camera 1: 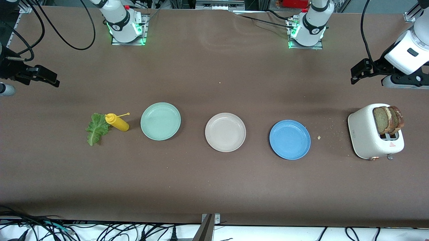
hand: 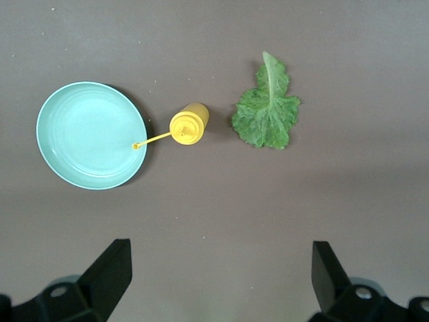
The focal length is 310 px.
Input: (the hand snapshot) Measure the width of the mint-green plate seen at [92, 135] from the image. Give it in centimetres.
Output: About 20.0 cm.
